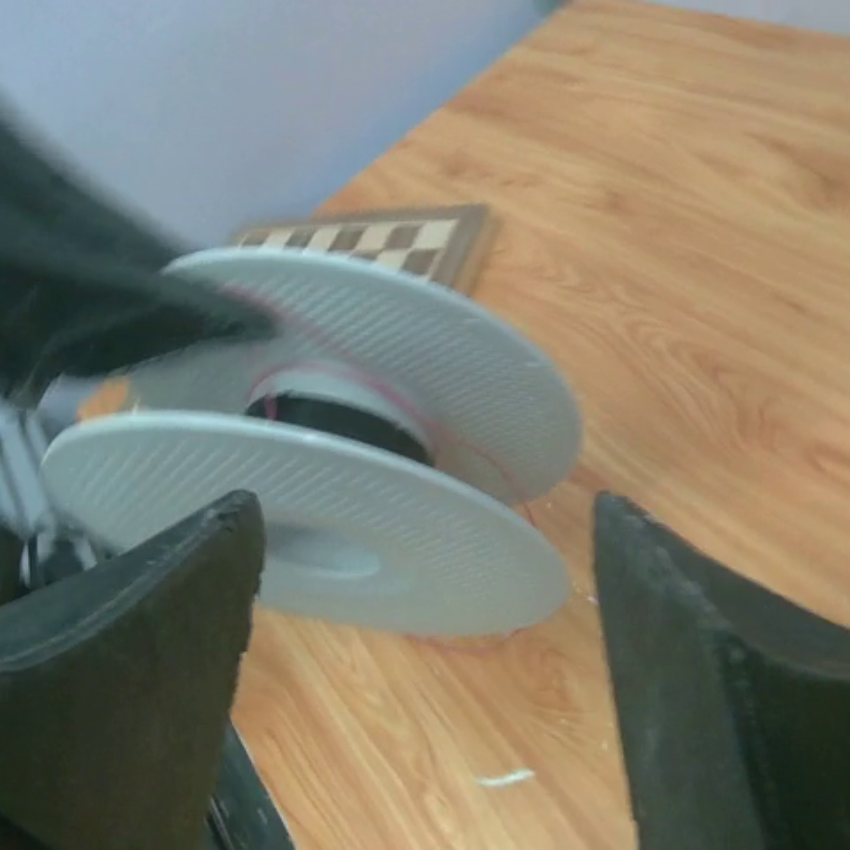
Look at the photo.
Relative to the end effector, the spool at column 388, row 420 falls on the left.
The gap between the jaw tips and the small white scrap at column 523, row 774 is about 29.4 centimeters.
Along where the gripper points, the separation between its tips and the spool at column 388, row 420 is 10.3 centimeters.
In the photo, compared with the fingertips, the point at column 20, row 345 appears higher.
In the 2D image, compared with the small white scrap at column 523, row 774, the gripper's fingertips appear higher.
